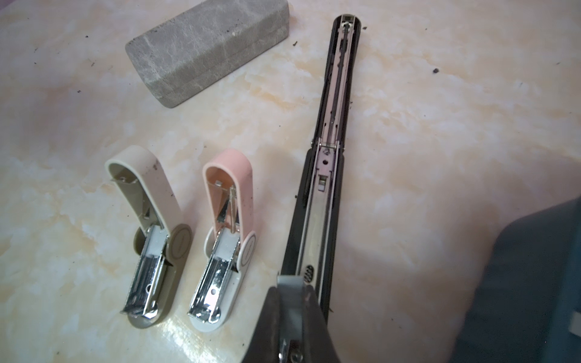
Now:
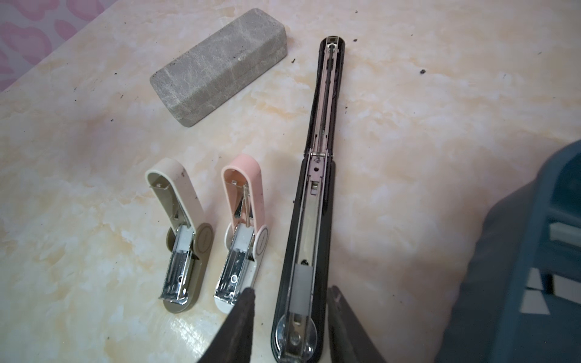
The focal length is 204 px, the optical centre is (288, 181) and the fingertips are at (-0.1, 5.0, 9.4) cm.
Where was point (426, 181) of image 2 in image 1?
[434, 193]
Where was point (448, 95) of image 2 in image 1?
[461, 99]
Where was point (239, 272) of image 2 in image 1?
[220, 284]
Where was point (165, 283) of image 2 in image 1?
[130, 293]
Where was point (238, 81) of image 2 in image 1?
[231, 60]
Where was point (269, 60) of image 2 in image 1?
[268, 39]
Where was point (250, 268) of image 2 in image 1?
[232, 280]
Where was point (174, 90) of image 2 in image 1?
[153, 62]
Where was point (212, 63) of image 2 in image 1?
[201, 35]
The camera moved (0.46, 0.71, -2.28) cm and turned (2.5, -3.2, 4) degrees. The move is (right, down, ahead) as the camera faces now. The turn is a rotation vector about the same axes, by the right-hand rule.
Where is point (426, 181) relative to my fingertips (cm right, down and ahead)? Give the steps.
Match in image 1: (434, 193)
Lens distortion: small
Corrected for the turn = (434, 193) rotated by (-2.5, 3.2, -4) degrees = (453, 192)
Disparity in x = 453 − 426 = 27 px
Pixels from centre = 453 − 288 = 165 px
Depth = (focal length × move right − pixels from centre × move ahead) ÷ disparity = (204 × 0.46 − 165 × (-2.28)) ÷ 27 = (93.84 − (-376.2)) ÷ 27 = 470.04 ÷ 27 = 17.4 cm
Right of the camera = (x − centre x) × depth ÷ focal length = (426 − 288) × 17.4 ÷ 204 = 11.8 cm
Down from the camera = (y − centre y) × depth ÷ focal length = (181 − 181) × 17.4 ÷ 204 = 0.0 cm
From the fingertips = (right, down, depth) − fingertips = (11.8, 0.0, 17.4) − (-0.1, 5.0, 9.4) = (11.9, -5.0, 8.0) cm
If I closed now, would that point be between the fingertips? no
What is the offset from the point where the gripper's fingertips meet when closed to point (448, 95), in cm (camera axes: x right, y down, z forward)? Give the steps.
Match in image 1: (461, 99)
Lens distortion: small
Corrected for the turn = (461, 99) rotated by (-2.5, 3.2, -4) degrees = (472, 93)
Disparity in x = 472 − 448 = 24 px
Pixels from centre = 472 − 288 = 184 px
Depth = (focal length × move right − pixels from centre × move ahead) ÷ disparity = (204 × 0.46 − 184 × (-2.28)) ÷ 24 = (93.84 − (-419.52)) ÷ 24 = 513.36 ÷ 24 = 21.4 cm
Right of the camera ≈ 16.8 cm
Down from the camera ≈ -8.5 cm
From the fingertips = (right, down, depth) − fingertips = (16.8, -8.5, 21.4) − (-0.1, 5.0, 9.4) = (16.9, -13.5, 12.0) cm
If I closed now, would that point be between the fingertips? no
